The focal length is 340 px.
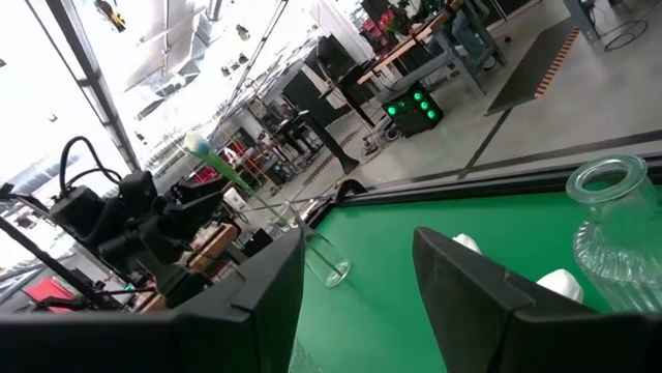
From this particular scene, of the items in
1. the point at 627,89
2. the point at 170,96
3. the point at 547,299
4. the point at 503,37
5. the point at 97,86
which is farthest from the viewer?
the point at 170,96

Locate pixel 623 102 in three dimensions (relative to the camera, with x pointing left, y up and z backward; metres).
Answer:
(-1.570, 0.446, -1.769)

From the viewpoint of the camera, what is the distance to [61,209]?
17.39 inches

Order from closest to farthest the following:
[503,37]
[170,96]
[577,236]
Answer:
[577,236]
[503,37]
[170,96]

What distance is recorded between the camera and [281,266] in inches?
2.92

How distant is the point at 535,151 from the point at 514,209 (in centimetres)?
191.7

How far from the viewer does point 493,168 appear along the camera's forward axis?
216.0 centimetres

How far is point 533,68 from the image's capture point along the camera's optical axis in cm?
295.6

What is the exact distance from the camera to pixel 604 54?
2.291m

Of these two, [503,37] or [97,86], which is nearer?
[97,86]

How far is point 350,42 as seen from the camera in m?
4.738

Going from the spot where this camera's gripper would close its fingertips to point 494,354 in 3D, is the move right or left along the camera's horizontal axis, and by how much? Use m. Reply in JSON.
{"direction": "right", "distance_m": 0.024}

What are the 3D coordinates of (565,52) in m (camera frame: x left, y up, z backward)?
(-1.967, 1.111, -2.761)

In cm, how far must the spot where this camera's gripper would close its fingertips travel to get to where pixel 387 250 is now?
40.7

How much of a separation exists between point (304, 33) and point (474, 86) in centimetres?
296.7

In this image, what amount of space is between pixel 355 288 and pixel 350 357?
0.119 meters

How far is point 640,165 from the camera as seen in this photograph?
0.437 feet

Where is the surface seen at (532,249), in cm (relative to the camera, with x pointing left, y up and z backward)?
(-19.0, -6.0, -31.2)

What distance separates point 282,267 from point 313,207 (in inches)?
33.23

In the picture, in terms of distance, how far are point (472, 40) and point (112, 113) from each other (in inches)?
154.63

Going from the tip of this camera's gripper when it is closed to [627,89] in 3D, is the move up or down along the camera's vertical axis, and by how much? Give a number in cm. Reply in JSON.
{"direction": "up", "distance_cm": 54.9}

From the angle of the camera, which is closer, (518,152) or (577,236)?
(577,236)

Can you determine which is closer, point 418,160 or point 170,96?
point 418,160

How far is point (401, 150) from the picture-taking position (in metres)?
3.812

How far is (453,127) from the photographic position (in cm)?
323.2

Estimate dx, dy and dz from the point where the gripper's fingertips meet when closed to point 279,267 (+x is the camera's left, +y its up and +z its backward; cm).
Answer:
(2.2, 0.0, 3.5)

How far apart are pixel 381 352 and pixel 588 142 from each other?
1.930 meters
